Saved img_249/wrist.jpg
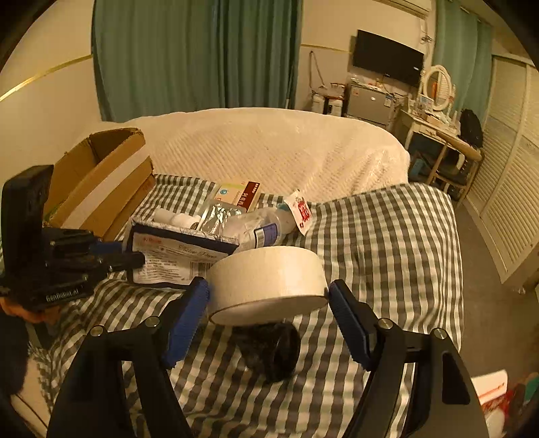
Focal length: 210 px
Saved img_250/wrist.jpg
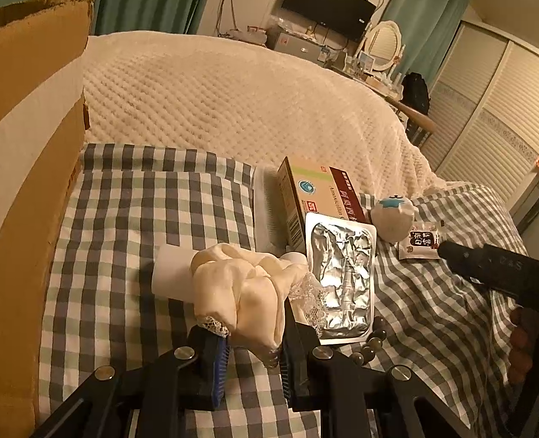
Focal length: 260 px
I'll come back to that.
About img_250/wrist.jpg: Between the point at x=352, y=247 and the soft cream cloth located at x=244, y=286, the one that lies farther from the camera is the point at x=352, y=247.
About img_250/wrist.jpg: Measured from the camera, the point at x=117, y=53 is 10.1 in away.
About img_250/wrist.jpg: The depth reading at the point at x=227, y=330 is 3.4 in.
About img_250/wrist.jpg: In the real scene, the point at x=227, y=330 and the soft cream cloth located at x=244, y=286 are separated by 0.7 in, point to point.
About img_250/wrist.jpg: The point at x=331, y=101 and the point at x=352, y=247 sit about 11.8 in from each other.
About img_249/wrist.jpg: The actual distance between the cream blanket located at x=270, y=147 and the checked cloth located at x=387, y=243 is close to 13.5 in.
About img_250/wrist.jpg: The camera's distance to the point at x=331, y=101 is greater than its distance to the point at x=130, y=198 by 8.6 in.
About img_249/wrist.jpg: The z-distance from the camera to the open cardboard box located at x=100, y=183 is 10.1 in.
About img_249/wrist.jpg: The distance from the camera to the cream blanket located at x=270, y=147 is 18.3 in.
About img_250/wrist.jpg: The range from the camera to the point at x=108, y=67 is 9.2 in.
